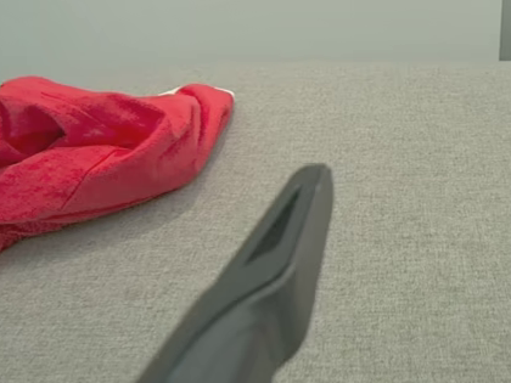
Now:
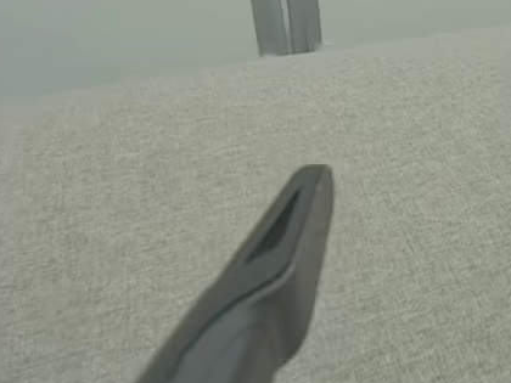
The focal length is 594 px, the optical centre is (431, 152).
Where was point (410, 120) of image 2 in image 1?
out of view
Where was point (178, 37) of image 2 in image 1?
[441, 50]
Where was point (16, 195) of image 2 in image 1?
[389, 105]
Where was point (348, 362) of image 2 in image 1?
out of view
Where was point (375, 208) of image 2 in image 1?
out of view
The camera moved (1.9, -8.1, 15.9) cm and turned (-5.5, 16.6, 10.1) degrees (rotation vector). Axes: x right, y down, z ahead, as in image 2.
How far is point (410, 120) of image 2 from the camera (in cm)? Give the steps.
Match in image 1: out of view, so can't triangulate
Depth by eye ≈ 32.3 cm
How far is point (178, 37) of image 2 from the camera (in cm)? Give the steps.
Match in image 1: (441, 50)
Lens distortion: small
Corrected for the turn = (441, 50) rotated by (5.5, -16.6, -10.1) degrees = (239, 0)
Shift in x = 239 - 178 = 61 px
Pixels from centre = 239 - 431 = -192 px
Depth = (focal length * move right - pixels from centre * move ahead) / shift = (594 * 1.9 - (-192) * 15.9) / 61 = (1128.6 - (-3052.8)) / 61 = 4181.4 / 61 = 68.5 cm
